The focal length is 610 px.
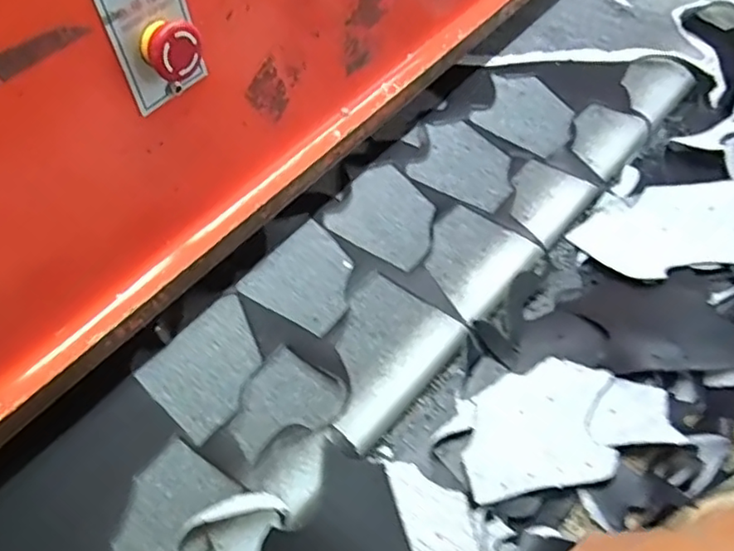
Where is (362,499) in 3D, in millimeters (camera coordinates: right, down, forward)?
(-4, 163, 446)

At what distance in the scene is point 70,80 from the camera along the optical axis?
36.0 centimetres

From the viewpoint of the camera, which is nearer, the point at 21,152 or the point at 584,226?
the point at 21,152

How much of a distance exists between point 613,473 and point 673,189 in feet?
0.994

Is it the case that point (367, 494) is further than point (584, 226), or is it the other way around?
point (584, 226)

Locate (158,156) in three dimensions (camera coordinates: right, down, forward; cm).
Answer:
(-15.7, -9.0, 44.9)

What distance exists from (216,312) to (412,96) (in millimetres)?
309

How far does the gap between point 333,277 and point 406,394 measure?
0.132m

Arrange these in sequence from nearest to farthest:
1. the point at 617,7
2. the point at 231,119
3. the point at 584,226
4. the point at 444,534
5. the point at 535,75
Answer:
the point at 444,534 < the point at 231,119 < the point at 584,226 < the point at 535,75 < the point at 617,7

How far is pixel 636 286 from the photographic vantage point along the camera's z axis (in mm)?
555

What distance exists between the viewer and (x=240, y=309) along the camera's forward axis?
0.544 meters

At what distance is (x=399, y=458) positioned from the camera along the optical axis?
495mm

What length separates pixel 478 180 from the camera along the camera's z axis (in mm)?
632

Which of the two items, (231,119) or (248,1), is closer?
(248,1)

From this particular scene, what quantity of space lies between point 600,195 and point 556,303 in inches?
5.42

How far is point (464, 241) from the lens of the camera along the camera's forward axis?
58.8 centimetres

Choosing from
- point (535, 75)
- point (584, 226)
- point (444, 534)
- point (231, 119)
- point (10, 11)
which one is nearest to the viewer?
point (10, 11)

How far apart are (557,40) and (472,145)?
228 mm

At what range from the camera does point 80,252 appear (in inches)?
17.21

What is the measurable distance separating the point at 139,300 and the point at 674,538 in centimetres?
38.5

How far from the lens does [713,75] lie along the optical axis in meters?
0.731

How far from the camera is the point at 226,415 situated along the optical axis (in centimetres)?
48.2

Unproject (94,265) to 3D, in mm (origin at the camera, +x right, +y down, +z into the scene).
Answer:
(-210, -7, 454)
